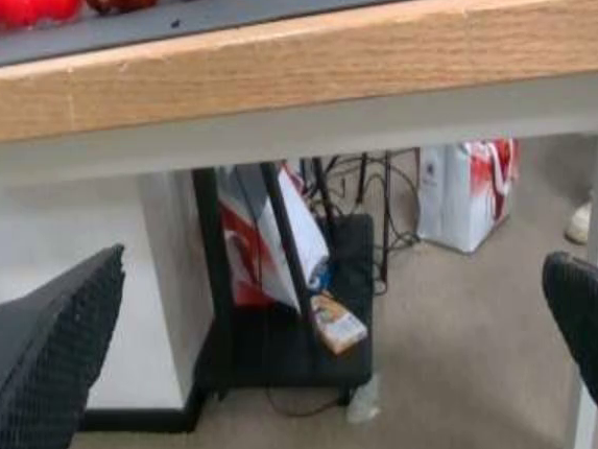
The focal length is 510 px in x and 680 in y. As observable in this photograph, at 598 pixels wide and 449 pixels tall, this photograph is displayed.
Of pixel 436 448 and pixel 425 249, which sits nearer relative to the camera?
pixel 436 448

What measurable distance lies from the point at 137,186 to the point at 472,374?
0.847 m

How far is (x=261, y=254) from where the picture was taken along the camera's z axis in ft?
4.326

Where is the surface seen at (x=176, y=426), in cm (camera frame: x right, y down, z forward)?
(-29.6, 37.0, 121.9)

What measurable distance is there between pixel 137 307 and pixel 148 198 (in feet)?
0.633

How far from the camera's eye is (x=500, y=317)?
1384 mm

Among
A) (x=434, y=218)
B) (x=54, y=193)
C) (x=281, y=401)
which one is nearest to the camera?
(x=54, y=193)

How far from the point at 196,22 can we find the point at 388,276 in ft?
4.635

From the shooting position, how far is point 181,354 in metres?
1.208

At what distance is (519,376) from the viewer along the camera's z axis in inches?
47.50

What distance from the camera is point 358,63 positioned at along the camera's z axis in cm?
19.5

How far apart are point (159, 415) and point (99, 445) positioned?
0.161m

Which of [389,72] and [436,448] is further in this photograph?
[436,448]

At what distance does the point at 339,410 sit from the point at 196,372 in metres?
0.361

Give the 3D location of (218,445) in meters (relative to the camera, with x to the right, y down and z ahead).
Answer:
(-0.188, 0.390, 1.179)

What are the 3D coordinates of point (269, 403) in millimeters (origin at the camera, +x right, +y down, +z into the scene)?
(-72, 335, 1253)

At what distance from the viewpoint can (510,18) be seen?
182 millimetres

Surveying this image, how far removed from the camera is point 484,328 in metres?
1.355

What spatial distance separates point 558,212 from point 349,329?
94.9 centimetres

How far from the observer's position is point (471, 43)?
0.186 metres

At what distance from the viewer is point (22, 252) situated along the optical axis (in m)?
1.113

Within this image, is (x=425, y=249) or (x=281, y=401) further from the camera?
(x=425, y=249)

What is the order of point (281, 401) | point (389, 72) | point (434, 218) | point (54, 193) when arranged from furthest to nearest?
point (434, 218)
point (281, 401)
point (54, 193)
point (389, 72)
